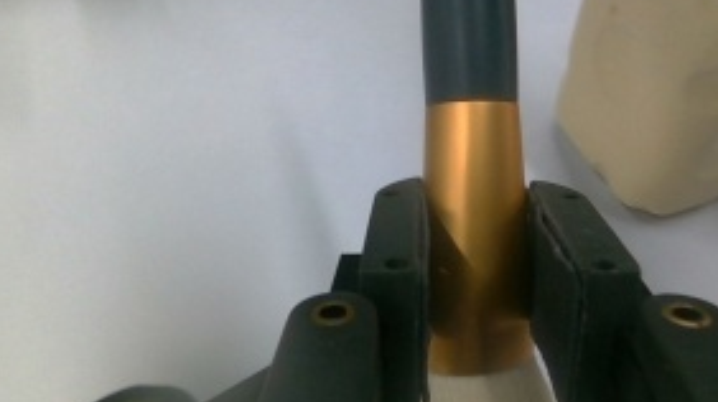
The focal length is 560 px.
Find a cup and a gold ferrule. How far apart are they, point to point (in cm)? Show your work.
Cup: pixel (706, 69), depth ≈ 17.4 cm
Gold ferrule: pixel (474, 171), depth ≈ 8.2 cm
Offset in the image plane ≈ 8.9 cm
Depth offset = 17.4 − 8.2 = 9.2 cm
Distance = √(offset in the image plane² + depth offset²) = √(8.9² + 9.2²) = 12.8 cm
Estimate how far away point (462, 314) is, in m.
0.085
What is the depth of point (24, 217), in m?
0.237
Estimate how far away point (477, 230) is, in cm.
8.4
